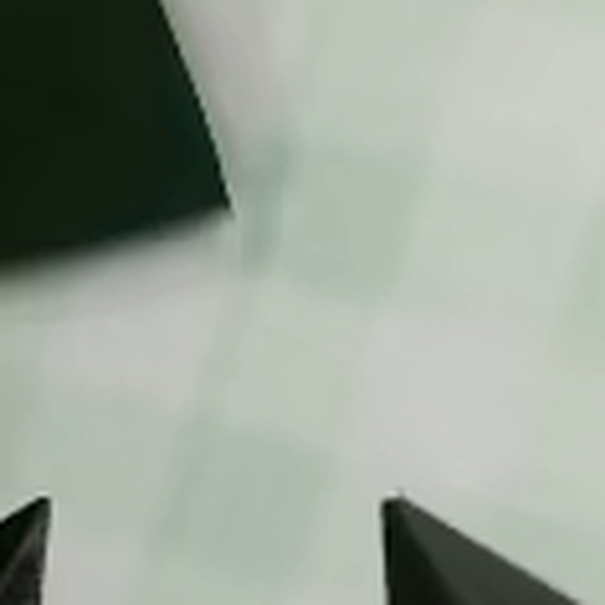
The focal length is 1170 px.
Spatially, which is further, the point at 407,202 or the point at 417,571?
the point at 407,202

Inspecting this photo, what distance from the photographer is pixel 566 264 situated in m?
0.28

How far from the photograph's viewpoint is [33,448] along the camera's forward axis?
0.30 meters

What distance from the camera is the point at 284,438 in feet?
0.95

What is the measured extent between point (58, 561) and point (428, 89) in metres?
0.15

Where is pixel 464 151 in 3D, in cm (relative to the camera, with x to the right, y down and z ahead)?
(3.7, -3.5, 27.8)

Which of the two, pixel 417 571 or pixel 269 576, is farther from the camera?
pixel 269 576

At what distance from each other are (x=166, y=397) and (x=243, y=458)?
25 millimetres

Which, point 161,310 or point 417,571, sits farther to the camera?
point 161,310

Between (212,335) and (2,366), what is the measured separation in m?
0.06

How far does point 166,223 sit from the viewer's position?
11.35 inches

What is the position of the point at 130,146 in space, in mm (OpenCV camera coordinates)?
(-42, -39, 287)

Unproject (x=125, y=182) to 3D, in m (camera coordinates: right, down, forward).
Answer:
(-0.044, -0.030, 0.288)

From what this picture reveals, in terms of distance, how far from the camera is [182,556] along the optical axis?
0.975ft

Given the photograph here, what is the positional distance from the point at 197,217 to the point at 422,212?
0.05 metres

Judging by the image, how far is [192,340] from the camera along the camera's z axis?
0.953 ft

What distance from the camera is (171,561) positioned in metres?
0.30

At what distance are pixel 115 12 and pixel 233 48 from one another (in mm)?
31

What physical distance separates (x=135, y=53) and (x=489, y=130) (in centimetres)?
8.7

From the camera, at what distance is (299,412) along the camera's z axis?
28.9cm

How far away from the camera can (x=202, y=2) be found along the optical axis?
28.2cm
